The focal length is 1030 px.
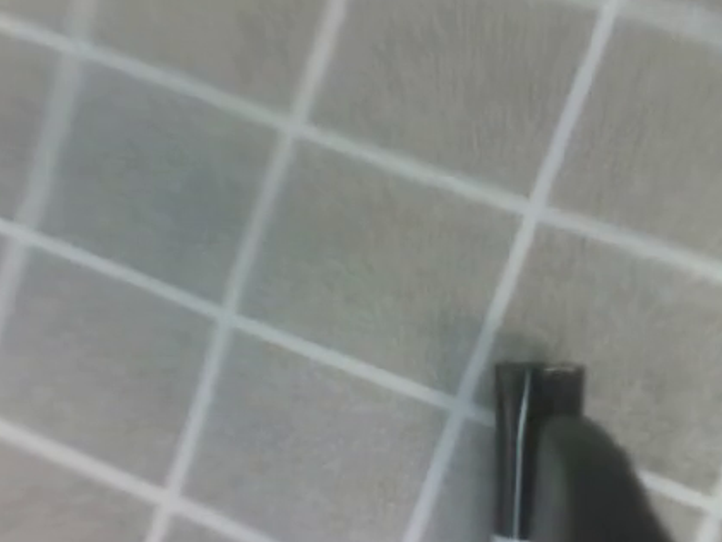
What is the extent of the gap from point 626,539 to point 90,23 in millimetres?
169

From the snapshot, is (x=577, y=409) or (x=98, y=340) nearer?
(x=577, y=409)

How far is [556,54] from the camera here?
7.79 inches

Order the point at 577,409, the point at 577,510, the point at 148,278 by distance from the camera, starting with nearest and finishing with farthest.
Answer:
the point at 577,510 → the point at 577,409 → the point at 148,278

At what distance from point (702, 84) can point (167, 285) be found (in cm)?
10.9

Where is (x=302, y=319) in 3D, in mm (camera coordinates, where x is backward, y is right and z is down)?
(-206, -12, 10)

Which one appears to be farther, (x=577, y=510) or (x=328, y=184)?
(x=328, y=184)

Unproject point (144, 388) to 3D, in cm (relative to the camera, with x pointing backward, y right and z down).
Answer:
(-21.1, -4.5, 2.4)

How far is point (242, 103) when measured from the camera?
0.686ft

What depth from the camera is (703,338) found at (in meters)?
0.193

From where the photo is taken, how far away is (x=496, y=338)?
0.199 m

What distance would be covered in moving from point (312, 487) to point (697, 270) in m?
0.083

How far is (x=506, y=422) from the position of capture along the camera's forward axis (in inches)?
7.60

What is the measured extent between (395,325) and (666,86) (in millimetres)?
66

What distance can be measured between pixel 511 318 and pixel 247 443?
0.058 metres

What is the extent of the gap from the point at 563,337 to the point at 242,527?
7.4 cm

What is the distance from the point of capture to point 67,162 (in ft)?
0.707

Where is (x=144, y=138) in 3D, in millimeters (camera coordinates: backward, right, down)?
(-213, -45, -28)

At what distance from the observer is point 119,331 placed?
0.212 metres

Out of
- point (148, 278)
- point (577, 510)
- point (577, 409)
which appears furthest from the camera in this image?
point (148, 278)

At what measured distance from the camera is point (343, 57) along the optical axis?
20.5 centimetres

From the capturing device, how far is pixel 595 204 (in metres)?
0.197
